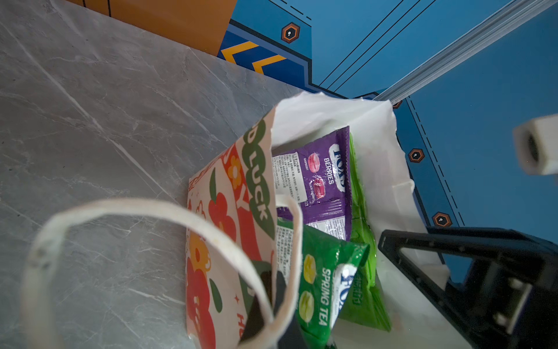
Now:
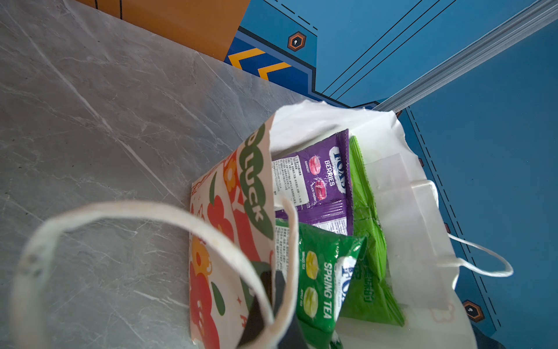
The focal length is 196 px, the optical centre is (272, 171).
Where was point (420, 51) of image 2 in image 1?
[419, 39]
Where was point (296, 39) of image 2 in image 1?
[290, 30]
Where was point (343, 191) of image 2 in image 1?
moved
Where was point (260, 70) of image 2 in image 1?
[254, 64]
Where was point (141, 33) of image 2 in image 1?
[130, 30]
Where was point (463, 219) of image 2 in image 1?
[464, 210]
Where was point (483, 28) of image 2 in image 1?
[485, 11]
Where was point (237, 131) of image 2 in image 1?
[231, 127]
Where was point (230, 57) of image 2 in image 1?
[223, 51]
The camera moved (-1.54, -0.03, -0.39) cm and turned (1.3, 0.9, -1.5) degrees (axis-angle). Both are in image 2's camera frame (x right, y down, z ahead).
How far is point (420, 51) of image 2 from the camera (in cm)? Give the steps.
In image 1: (419, 39)
Lens distortion: small, but non-square pixels can throw off triangulation
Depth by eye ≈ 54.4 cm
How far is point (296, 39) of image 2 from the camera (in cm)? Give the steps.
In image 1: (290, 30)
Lens distortion: small, but non-square pixels can throw off triangulation
Depth by eye ≈ 46.4 cm
